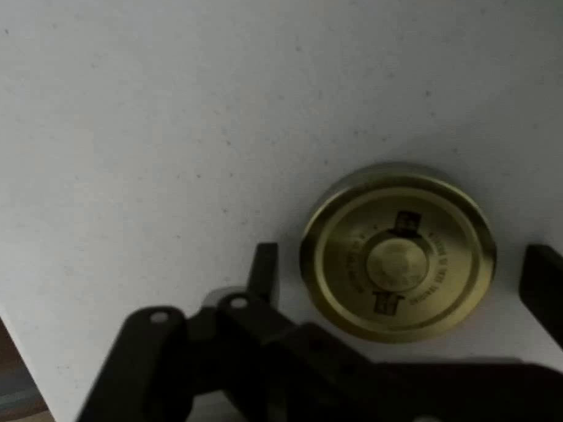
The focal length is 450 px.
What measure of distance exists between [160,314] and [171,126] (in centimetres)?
7.1

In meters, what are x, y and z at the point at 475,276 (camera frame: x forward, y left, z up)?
(0.149, -0.066, -0.023)

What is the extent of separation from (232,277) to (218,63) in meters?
0.08

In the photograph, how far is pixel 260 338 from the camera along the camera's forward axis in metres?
0.10

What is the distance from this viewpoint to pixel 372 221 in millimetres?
148

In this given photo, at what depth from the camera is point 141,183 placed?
16.5 cm

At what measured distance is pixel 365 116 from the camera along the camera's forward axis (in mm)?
143

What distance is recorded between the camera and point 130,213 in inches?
6.71

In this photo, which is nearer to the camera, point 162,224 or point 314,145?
point 314,145

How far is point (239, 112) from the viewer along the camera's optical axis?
0.490 ft

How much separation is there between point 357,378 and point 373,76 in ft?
0.31

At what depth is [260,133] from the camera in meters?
0.15

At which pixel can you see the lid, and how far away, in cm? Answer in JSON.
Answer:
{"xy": [398, 263], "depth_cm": 15.2}

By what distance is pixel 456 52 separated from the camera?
0.13 m

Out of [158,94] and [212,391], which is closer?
[212,391]

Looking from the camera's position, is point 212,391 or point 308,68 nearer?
point 212,391

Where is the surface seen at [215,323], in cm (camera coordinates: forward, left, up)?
(11.3, 1.6, -2.8)

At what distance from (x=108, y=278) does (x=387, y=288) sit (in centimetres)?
10.8
